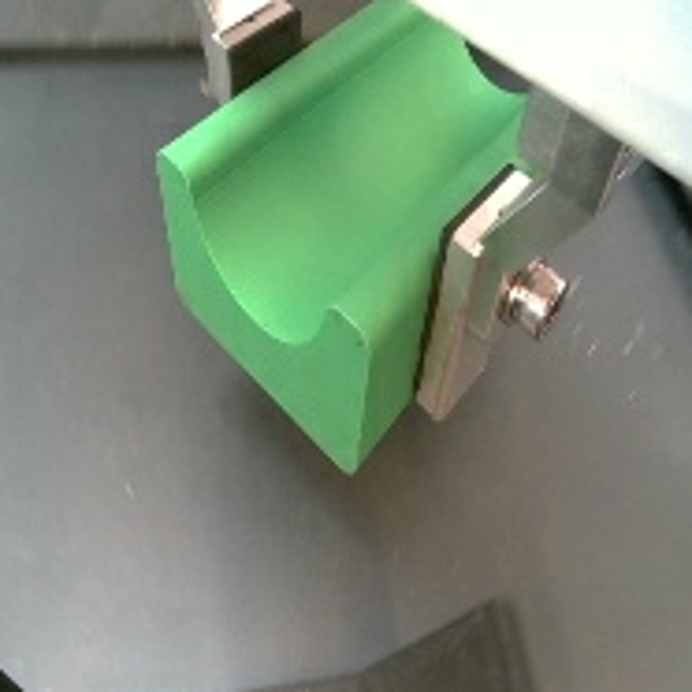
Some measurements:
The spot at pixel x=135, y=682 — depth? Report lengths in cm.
approximately 13.7 cm
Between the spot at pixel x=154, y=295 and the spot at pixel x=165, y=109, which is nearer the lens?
the spot at pixel x=154, y=295
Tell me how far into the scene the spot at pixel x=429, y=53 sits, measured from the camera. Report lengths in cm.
approximately 18.9 cm
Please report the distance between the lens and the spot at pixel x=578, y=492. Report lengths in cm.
approximately 17.6 cm
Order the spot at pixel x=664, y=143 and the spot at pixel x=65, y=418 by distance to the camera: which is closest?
the spot at pixel x=664, y=143
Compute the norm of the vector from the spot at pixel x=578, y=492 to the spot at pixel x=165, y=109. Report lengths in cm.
approximately 19.4 cm
